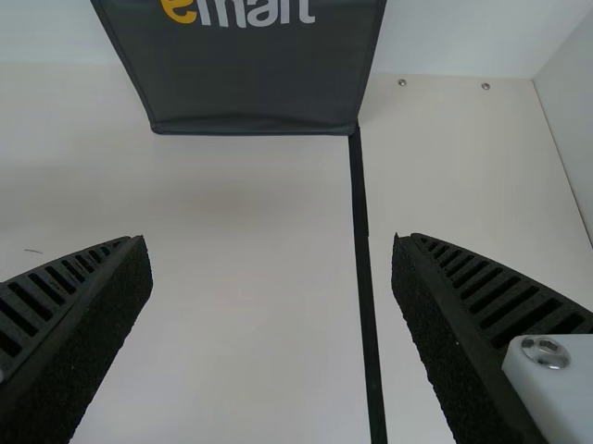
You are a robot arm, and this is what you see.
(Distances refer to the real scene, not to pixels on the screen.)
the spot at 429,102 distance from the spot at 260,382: 48 centimeters
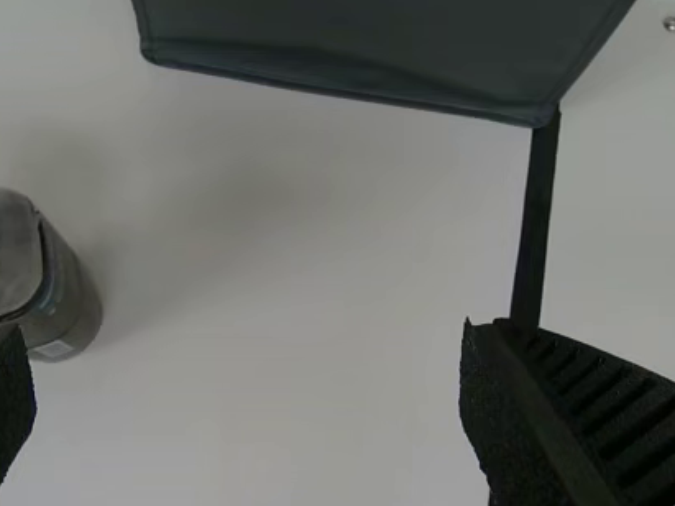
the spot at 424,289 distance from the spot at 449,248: 3 centimeters
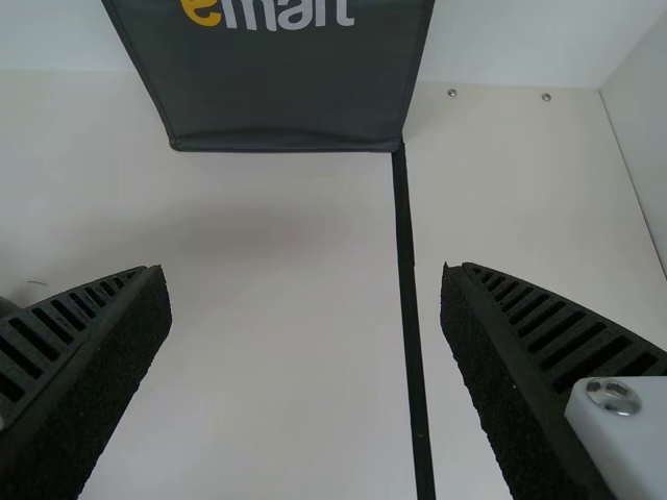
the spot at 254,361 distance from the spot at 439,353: 19 centimeters
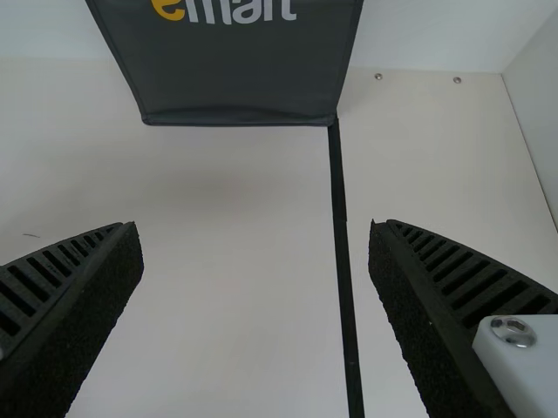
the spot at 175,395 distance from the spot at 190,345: 5 centimeters
